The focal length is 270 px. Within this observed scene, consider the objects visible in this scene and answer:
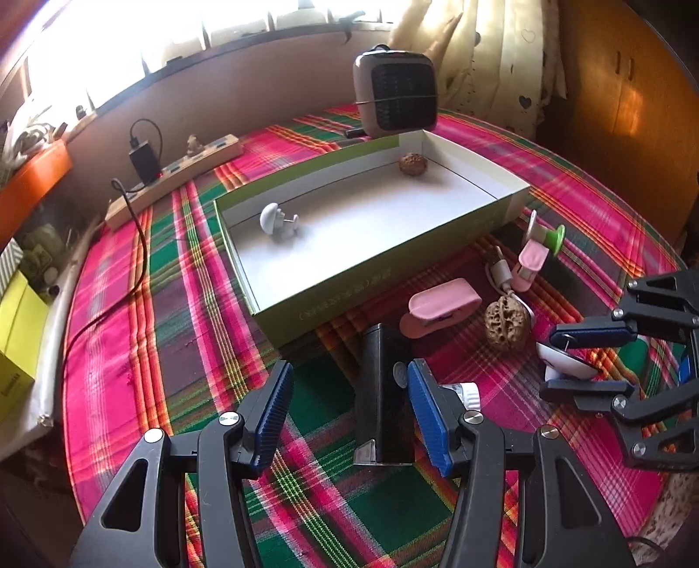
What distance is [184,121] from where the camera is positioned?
389mm

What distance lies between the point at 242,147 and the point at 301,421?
44.3 cm

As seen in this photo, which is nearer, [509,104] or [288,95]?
[288,95]

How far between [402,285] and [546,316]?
0.346 ft

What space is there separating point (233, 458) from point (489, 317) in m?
0.138

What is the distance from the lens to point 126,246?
256mm

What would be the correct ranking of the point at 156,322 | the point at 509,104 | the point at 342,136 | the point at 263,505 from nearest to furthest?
1. the point at 263,505
2. the point at 156,322
3. the point at 342,136
4. the point at 509,104

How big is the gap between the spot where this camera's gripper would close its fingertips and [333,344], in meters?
0.027

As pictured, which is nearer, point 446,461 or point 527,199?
point 446,461

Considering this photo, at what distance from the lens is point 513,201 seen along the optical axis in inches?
7.15

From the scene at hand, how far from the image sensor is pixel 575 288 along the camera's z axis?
159 millimetres

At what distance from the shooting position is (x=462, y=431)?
71mm

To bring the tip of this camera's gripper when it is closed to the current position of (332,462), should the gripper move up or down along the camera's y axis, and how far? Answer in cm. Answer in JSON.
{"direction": "down", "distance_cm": 4.7}

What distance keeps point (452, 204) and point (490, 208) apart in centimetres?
5.7

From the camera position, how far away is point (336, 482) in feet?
0.356

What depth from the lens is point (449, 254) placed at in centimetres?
18.2

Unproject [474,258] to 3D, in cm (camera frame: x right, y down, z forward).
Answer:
(9.3, -2.9, 18.5)

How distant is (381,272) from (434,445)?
0.099 meters

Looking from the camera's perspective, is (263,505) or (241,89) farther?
(241,89)

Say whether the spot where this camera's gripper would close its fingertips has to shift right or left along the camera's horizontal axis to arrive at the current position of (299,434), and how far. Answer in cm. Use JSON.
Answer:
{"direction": "left", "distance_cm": 2.6}

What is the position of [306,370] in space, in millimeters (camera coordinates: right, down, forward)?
(-25, 41, 146)

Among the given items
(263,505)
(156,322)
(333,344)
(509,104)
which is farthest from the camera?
(509,104)

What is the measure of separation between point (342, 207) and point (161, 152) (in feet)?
1.578

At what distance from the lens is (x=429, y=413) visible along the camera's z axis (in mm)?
84

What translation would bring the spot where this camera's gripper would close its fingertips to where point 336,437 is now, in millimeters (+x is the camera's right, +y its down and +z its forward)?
(-6, 35, -8)

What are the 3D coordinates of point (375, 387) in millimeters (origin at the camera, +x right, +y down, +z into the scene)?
(12, 40, 115)

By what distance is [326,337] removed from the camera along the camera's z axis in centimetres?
15.7
